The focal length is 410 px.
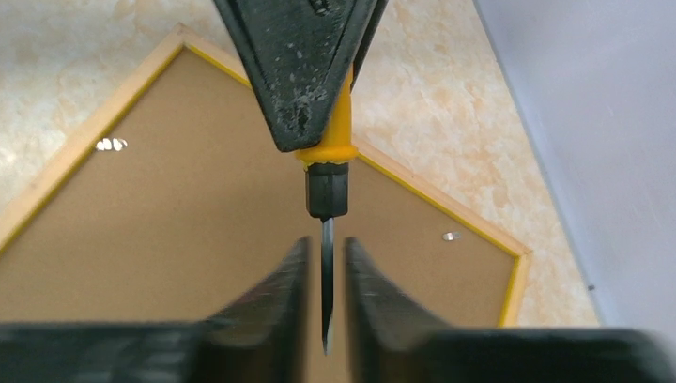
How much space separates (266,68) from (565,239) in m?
0.509

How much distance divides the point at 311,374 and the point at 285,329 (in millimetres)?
294

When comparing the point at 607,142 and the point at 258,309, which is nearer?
the point at 258,309

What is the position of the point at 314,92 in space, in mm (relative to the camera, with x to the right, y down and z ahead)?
(-6, -25, 102)

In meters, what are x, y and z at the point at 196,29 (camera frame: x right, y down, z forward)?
(-0.141, -0.161, 0.403)

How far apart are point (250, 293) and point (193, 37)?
0.360 metres

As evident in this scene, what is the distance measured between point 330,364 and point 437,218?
0.601ft

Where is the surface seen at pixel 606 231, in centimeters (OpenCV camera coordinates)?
(32.5, 4.8, 48.5)

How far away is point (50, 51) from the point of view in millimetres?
347

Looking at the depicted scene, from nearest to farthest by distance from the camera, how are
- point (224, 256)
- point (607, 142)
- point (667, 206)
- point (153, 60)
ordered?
point (224, 256) → point (153, 60) → point (667, 206) → point (607, 142)

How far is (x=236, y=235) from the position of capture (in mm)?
349

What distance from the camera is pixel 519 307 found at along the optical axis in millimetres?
425

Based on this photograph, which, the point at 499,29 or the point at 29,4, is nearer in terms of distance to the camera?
the point at 29,4

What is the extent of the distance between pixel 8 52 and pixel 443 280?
438 mm

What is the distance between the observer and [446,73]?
0.512 metres

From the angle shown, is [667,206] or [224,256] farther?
[667,206]

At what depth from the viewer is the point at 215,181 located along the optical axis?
35.6 cm

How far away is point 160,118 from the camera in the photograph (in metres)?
0.356

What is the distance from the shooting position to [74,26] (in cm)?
36.0

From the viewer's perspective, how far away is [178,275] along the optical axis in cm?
32.2

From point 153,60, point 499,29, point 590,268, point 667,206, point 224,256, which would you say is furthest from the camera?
point 499,29

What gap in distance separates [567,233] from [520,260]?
11.8 centimetres

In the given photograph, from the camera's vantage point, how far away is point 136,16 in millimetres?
385
